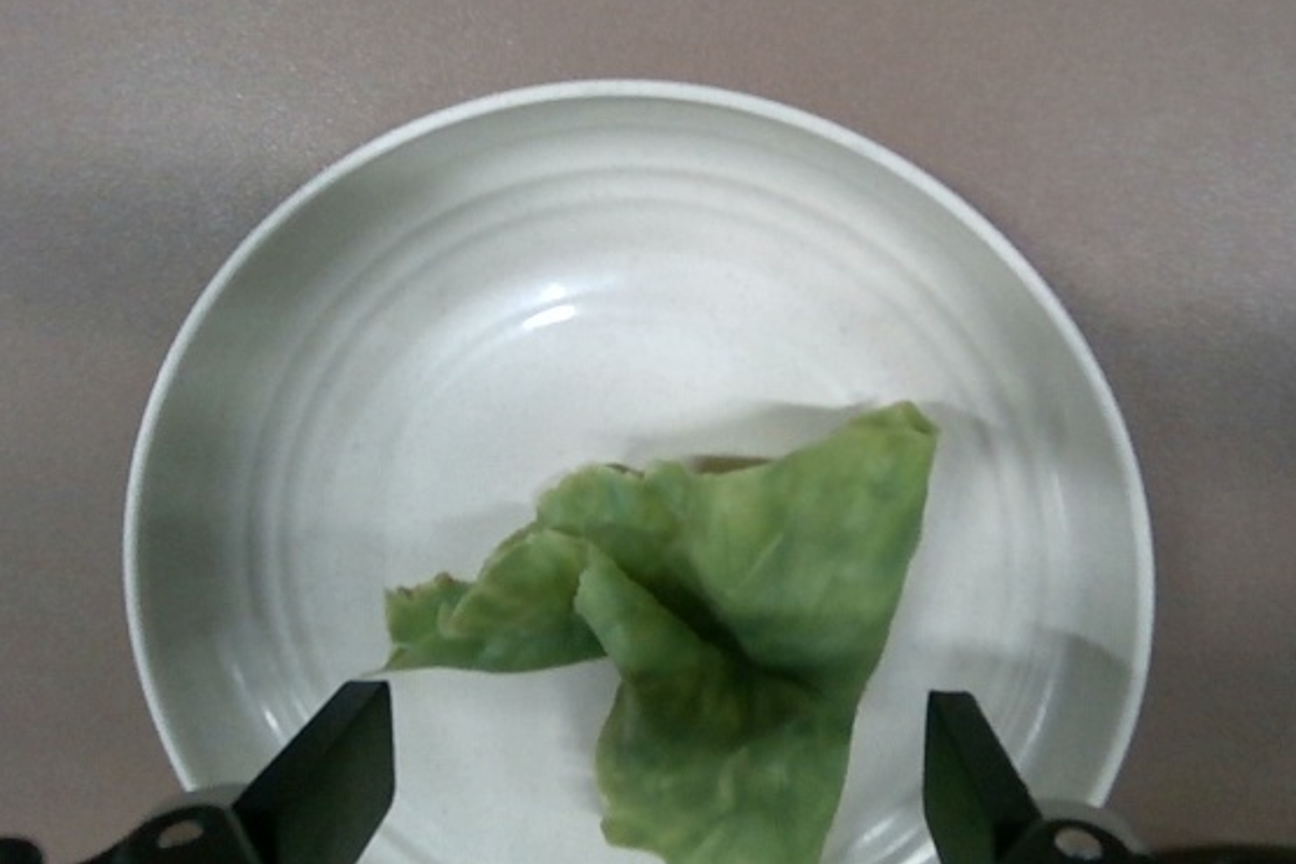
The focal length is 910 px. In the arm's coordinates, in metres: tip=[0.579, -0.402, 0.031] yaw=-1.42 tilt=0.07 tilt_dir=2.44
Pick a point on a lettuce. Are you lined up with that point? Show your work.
Lettuce: pixel (711, 638)
Where the gripper would land: (666, 707)
Offset right in the image ≈ 0.009 m
Offset up in the image ≈ 0.014 m
Image right, in the arm's axes = (cos(yaw), sin(yaw)) = (cos(-1.42), sin(-1.42)) = (0.150, -0.989)
Image up, in the arm's axes = (-sin(yaw), cos(yaw)) = (0.989, 0.150)
Move = offset right × image right + offset up × image up = 0.009 × (0.150, -0.989) + 0.014 × (0.989, 0.150) = (0.015, -0.007) m
New position = tip + move = (0.579, -0.402) + (0.015, -0.007) = (0.594, -0.409) m
Length of the move = √(0.015² + (-0.007)²) = 0.017 m
Lined up (within 0.02 m)? 0.017 < 0.02, so yes
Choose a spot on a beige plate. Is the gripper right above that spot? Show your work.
Beige plate: pixel (316, 288)
Where the gripper would land: (666, 707)
Offset right in the image ≈ -0.066 m
Offset up in the image ≈ 0.082 m
Image right, in the arm's axes = (cos(yaw), sin(yaw)) = (cos(-1.42), sin(-1.42)) = (0.150, -0.989)
Image up, in the arm's axes = (-sin(yaw), cos(yaw)) = (0.989, 0.150)
Move = offset right × image right + offset up × image up = -0.066 × (0.150, -0.989) + 0.082 × (0.989, 0.150) = (0.071, 0.078) m
New position = tip + move = (0.579, -0.402) + (0.071, 0.078) = (0.650, -0.324) m
Length of the move = √(0.071² + 0.078²) = 0.105 m
Lined up (within 0.02 m)? 0.105 ≥ 0.02, so no
